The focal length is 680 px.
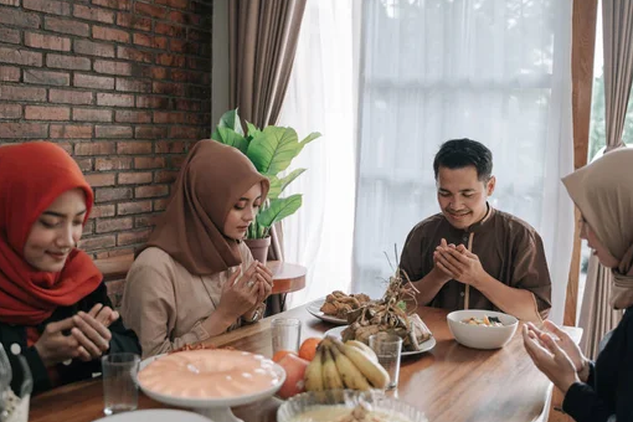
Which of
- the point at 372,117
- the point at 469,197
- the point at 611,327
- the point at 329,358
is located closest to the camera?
the point at 329,358

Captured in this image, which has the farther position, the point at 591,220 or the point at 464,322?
the point at 464,322

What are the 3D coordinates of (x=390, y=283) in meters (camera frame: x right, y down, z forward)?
(0.20, 0.20, 1.83)

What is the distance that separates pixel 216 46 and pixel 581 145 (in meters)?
2.29

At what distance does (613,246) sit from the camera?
1.54 m

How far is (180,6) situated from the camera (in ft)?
13.2

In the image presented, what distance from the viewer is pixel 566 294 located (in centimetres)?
332

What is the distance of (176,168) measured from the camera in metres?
4.07

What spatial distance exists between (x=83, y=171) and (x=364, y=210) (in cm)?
153

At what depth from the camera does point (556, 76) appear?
3319 millimetres

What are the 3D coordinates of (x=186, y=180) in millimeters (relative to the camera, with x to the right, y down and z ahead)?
(-423, -99, 2222)

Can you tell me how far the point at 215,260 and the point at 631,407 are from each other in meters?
1.29

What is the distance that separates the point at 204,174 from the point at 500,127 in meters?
1.86

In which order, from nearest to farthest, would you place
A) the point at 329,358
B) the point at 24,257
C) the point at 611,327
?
the point at 329,358
the point at 24,257
the point at 611,327

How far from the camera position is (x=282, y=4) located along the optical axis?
157 inches

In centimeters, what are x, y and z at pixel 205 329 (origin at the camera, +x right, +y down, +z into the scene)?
(-33, 36, 204)

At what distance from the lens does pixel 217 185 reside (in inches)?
85.6

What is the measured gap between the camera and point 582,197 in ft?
5.03

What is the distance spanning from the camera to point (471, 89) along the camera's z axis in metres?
3.55

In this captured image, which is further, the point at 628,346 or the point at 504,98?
the point at 504,98

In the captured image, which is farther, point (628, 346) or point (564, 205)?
point (564, 205)

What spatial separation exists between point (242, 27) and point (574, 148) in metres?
2.05

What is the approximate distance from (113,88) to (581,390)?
2.86 m
